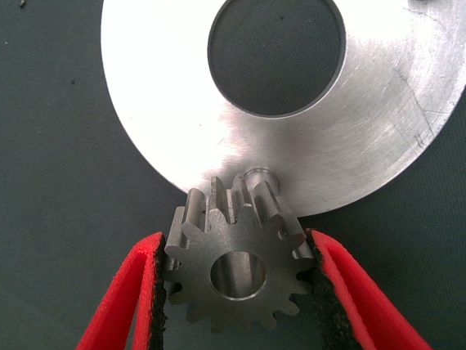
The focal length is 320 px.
From the image, the width of the dark steel planetary gear is estimated at 38 mm.
Seen from the camera, of the round silver carrier plate and the dark steel planetary gear the further one is the round silver carrier plate.
